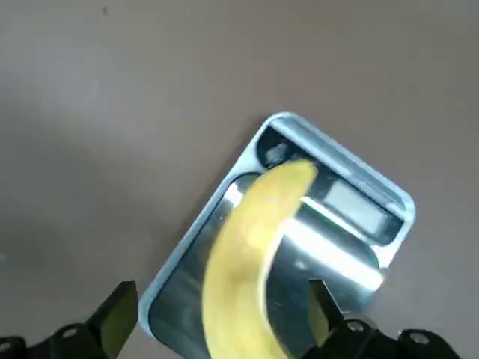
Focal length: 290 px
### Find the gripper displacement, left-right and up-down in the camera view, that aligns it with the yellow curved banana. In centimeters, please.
0.7 centimeters to the right, then 3.9 centimeters down

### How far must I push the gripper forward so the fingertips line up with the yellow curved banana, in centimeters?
1.4 centimeters

